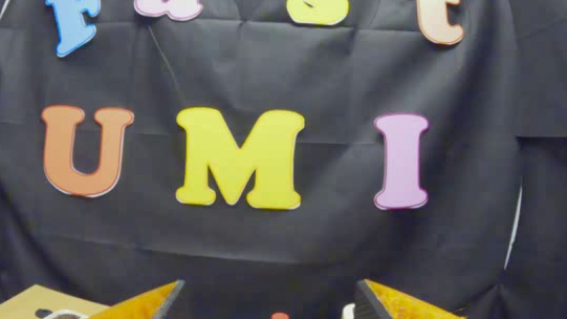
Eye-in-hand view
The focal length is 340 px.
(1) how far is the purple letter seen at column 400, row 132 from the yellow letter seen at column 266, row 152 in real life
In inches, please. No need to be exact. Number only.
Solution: 15
